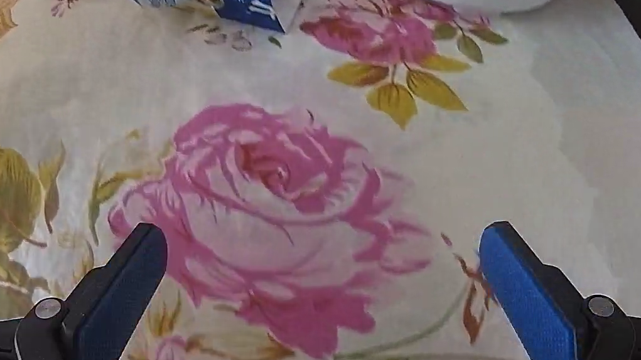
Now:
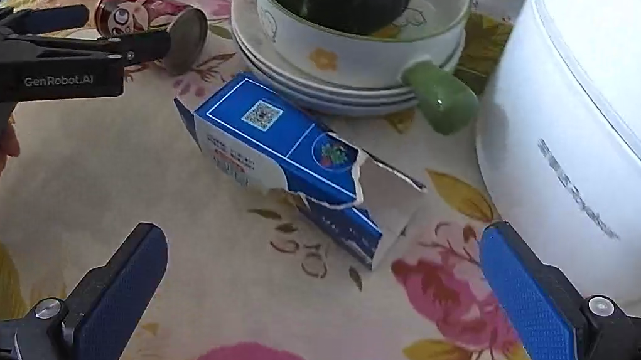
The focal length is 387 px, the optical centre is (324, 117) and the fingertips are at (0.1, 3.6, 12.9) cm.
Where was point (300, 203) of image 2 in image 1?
[215, 0]
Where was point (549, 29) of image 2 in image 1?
out of view
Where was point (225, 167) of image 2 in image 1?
[158, 0]
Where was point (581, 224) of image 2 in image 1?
out of view
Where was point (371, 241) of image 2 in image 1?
out of view
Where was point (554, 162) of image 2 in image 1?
out of view
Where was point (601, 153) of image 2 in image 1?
out of view
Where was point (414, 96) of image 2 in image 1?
out of view
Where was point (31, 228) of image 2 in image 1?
[28, 125]
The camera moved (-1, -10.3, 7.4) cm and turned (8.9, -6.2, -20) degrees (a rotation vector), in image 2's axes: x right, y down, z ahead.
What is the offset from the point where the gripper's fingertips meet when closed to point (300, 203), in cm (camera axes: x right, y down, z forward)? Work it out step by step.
In image 1: (215, 0)
Lens distortion: too large to triangulate
Depth ~ 19.9 cm
Right of the camera = (x - centre x) * depth / focal length = (300 - 324) * 19.9 / 387 = -1.2 cm
Down from the camera = (y - centre y) * depth / focal length = (203 - 117) * 19.9 / 387 = 4.4 cm
Offset = (right, down, depth) - fingertips = (-1.2, 4.4, 19.9) - (0.1, 3.6, 12.9) = (-1.3, 0.8, 7.0) cm
Between the fingers? no
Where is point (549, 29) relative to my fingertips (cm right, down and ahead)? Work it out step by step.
In image 1: out of view, so can't triangulate
Depth ~ 16.4 cm
Right of the camera ~ 11.0 cm
Down from the camera ~ -4.3 cm
Offset = (right, down, depth) - fingertips = (11.0, -4.3, 16.4) - (0.1, 3.6, 12.9) = (10.9, -7.9, 3.5) cm
Between the fingers? no
